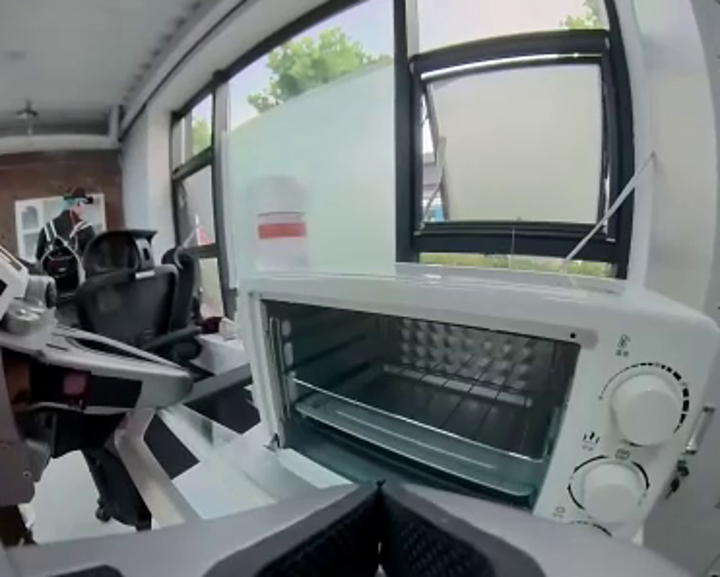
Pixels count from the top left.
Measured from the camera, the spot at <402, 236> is 1348 mm away.
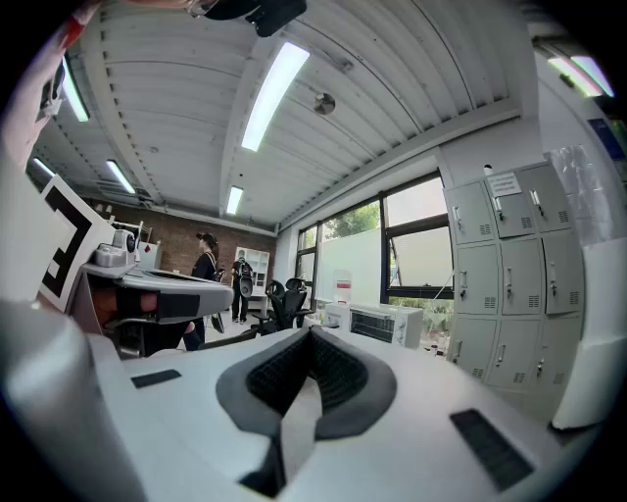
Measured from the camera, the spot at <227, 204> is 2677 mm away.
